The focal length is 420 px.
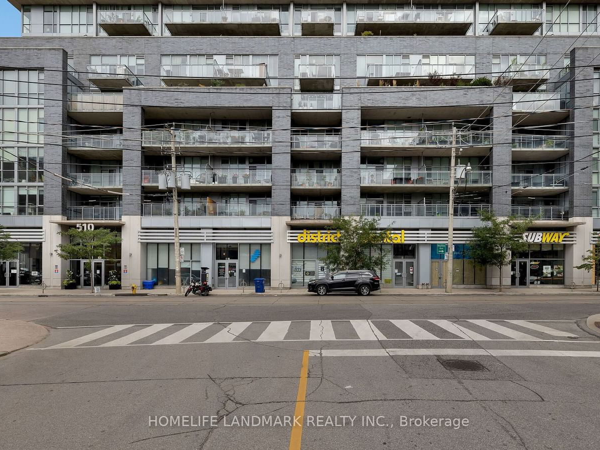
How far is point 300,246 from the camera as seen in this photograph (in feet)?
107

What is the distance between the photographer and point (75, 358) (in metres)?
9.13

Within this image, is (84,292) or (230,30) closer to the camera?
(84,292)

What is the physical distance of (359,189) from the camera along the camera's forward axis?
3183 centimetres

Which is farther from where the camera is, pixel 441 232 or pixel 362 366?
pixel 441 232

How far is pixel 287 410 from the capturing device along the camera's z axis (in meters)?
5.55

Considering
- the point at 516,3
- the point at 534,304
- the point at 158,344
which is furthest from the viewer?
the point at 516,3

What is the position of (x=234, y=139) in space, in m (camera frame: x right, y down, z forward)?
(-4.96, -6.54, 32.21)

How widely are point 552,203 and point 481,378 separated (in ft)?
108

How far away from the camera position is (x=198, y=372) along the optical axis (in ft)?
24.8

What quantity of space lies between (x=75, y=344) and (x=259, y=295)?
1611 cm

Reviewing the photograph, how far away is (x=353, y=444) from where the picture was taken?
449 centimetres

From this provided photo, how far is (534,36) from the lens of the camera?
3381 cm

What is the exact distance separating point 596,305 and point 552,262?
51.4 feet

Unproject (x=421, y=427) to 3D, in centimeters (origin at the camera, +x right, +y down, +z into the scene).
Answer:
(143, 238, 493)

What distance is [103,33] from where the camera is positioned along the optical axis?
38272 mm

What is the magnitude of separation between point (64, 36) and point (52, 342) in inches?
1347

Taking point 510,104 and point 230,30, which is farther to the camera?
point 230,30

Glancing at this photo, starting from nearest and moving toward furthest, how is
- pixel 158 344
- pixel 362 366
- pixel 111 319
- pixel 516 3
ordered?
1. pixel 362 366
2. pixel 158 344
3. pixel 111 319
4. pixel 516 3

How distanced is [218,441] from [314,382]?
2453 millimetres

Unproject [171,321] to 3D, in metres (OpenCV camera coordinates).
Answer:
(-4.50, 3.37, 14.84)

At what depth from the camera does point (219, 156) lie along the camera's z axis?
33.9 metres

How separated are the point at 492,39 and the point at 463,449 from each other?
37.1 meters
